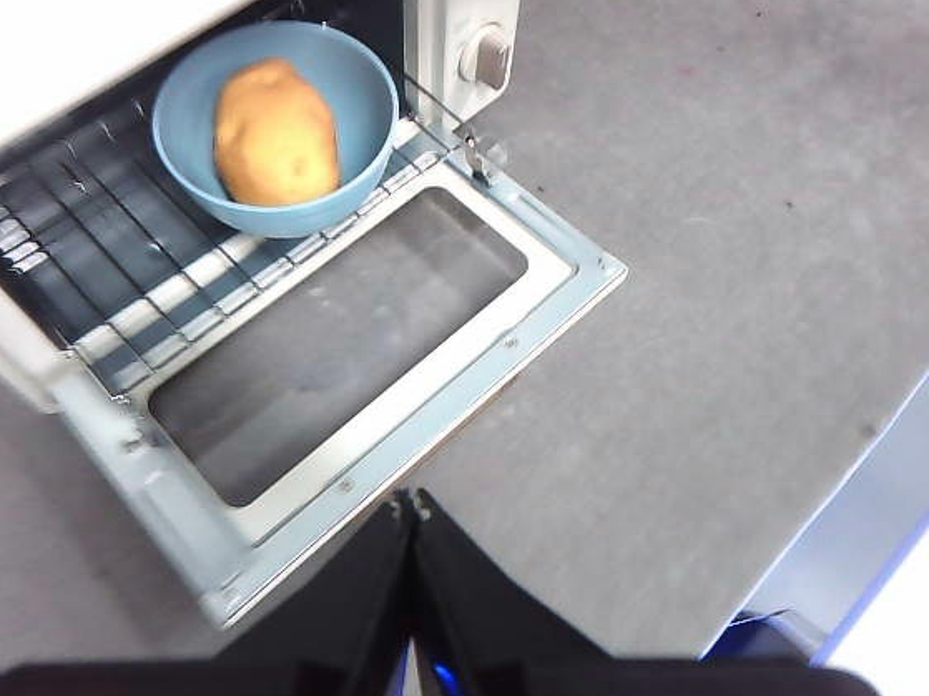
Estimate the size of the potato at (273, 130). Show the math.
Real size ≈ 8.4 cm
Endpoints: (268, 58), (280, 204)
Apparent size = √((280 − 268)² + (204 − 58)²) = 146 px
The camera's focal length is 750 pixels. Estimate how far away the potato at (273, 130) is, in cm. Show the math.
Depth = focal length × real size / apparent size = 750 × 8.4 / 146 = 43.2 cm
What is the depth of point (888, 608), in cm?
39.5
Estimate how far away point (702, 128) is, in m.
0.541
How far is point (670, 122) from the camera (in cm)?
54.5
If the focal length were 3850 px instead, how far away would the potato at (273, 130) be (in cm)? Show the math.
Depth = focal length × real size / apparent size = 3850 × 8.4 / 146 = 221.5 cm
